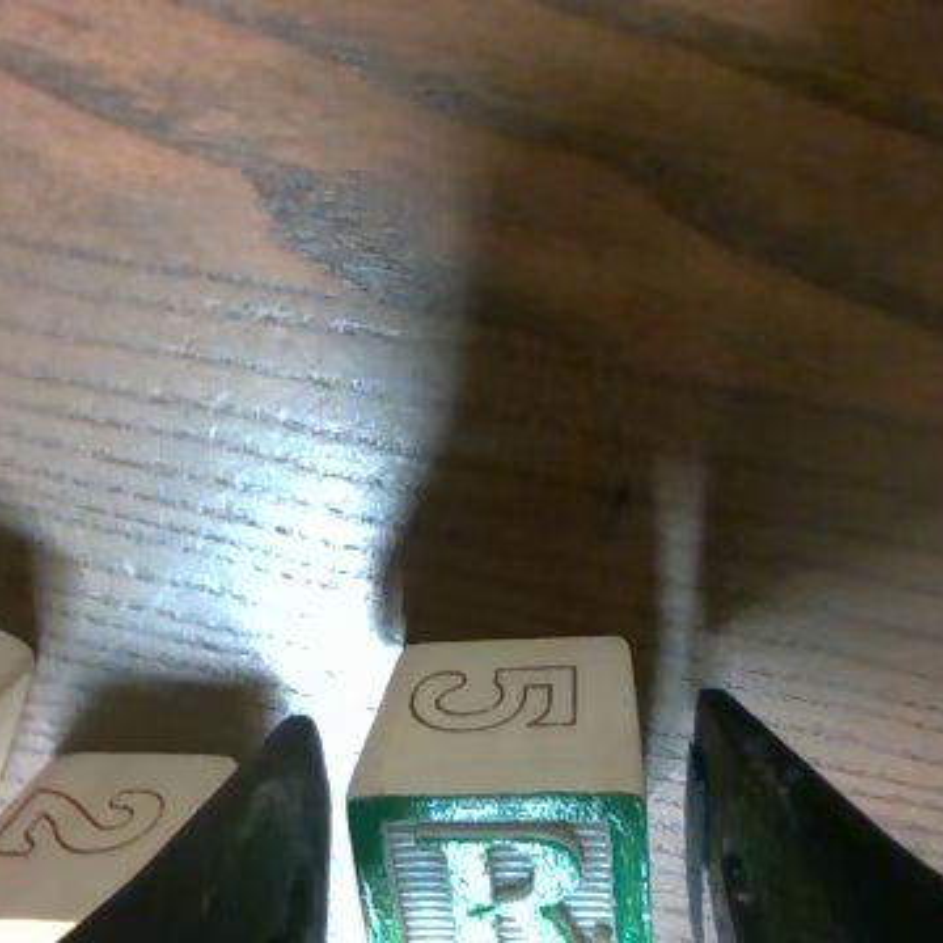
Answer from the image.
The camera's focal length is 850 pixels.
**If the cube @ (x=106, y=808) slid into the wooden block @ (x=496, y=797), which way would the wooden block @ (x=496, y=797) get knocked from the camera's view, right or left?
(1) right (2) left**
(1) right

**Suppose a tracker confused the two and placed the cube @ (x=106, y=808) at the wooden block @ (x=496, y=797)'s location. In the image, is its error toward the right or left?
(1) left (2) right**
(2) right

